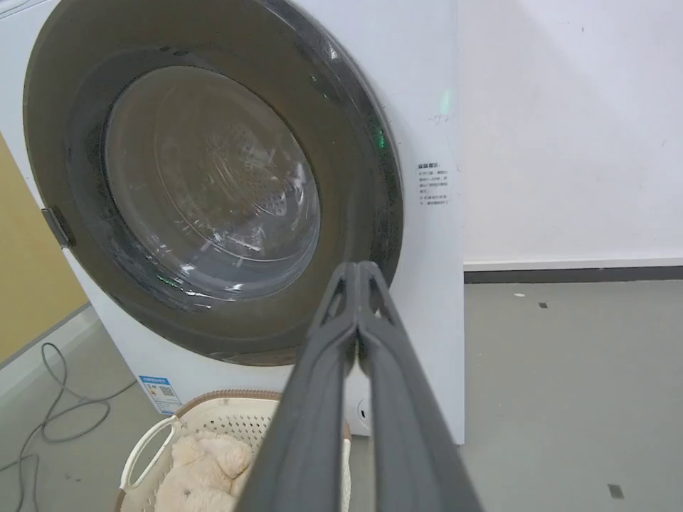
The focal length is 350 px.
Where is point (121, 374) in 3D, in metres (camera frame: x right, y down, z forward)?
(-0.593, 0.320, 0.939)

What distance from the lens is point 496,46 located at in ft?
2.392

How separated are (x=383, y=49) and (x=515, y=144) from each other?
2.027ft

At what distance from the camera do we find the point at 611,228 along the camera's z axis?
0.839 metres

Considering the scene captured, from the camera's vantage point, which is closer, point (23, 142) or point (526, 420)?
point (23, 142)

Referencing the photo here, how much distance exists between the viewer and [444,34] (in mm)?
304

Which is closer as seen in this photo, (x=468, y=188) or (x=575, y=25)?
(x=575, y=25)

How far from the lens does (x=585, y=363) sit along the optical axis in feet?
2.301

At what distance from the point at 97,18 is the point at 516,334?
918 mm

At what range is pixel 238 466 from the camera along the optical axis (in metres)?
0.506

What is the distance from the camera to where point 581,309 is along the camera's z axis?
84.4 cm

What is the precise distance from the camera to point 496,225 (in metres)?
0.910

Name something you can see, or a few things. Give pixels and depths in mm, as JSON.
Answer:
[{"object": "door", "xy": [211, 185], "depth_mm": 505}]

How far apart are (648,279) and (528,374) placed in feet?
1.597

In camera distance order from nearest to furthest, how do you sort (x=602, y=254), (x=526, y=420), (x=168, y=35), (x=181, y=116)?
1. (x=168, y=35)
2. (x=181, y=116)
3. (x=526, y=420)
4. (x=602, y=254)

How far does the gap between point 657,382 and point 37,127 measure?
108.5 cm

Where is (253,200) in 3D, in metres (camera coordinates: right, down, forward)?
(-0.125, -0.080, 0.500)

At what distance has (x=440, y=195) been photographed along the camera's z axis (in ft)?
1.232
